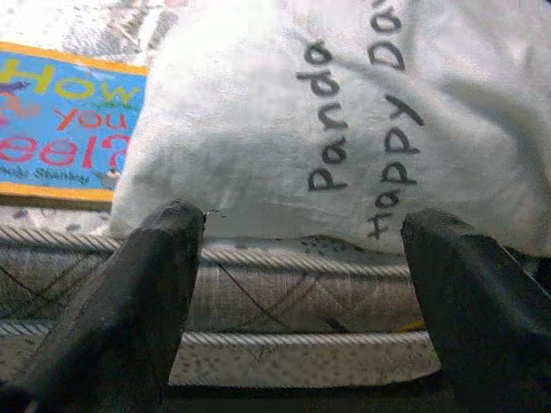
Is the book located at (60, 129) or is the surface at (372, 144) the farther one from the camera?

The book located at (60, 129)

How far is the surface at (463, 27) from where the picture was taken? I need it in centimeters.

20.6 centimeters

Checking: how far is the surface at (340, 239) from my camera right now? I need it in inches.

10.3 inches

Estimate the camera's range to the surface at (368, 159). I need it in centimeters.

20.1 centimeters

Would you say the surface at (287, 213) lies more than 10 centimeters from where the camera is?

Yep

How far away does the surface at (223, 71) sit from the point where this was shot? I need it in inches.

7.9 inches

